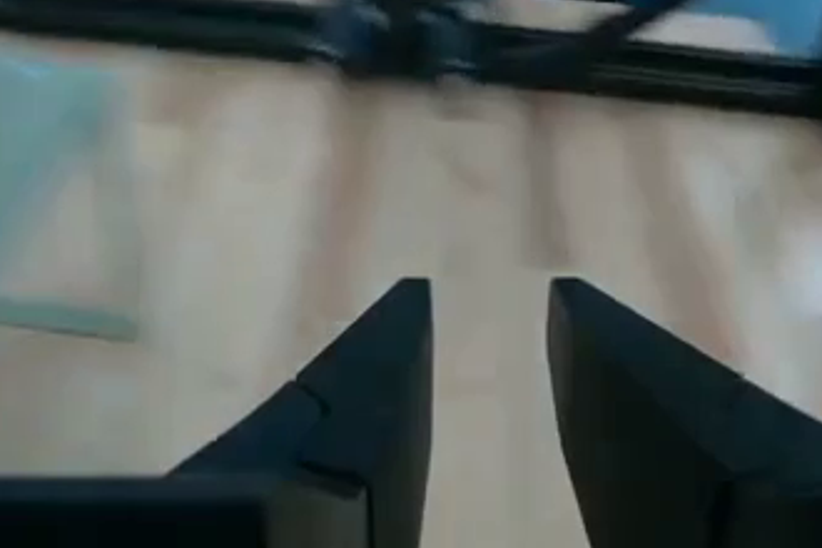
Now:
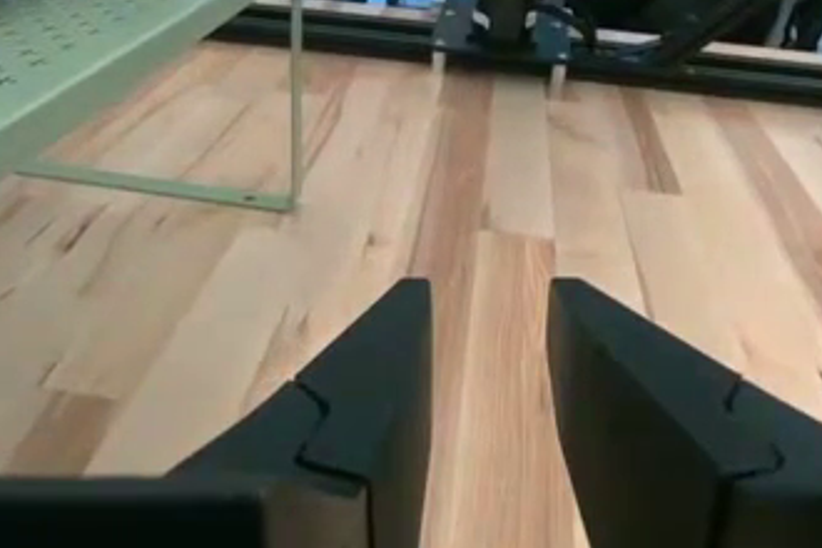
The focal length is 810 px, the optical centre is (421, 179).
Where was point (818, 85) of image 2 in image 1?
[740, 88]
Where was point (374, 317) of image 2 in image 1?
on the gripper
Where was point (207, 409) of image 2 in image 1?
out of view
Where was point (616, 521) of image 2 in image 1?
on the gripper
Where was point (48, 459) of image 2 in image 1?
out of view
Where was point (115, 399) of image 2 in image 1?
out of view
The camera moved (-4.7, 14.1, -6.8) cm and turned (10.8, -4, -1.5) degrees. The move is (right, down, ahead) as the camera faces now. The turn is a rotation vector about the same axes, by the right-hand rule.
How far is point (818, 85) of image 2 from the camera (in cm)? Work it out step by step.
In image 1: (740, 88)
Lens distortion: small
Without the rotation = (740, 88) rotated by (-10.8, 4, 1.5) degrees = (807, 250)
Shift in y = 250 - 85 = 165 px
Pixels from centre = 250 - 179 = 71 px
Depth = (focal length · move down - pixels from centre · move ahead) / shift = (810 · 14.1 - 71 · (-6.8)) / 165 = (11421 - (-482.8)) / 165 = 11903.8 / 165 = 72.1 cm
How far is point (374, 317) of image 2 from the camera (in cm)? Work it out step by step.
In image 1: it moves with the camera, so can't triangulate
Depth by eye ≈ 9.2 cm
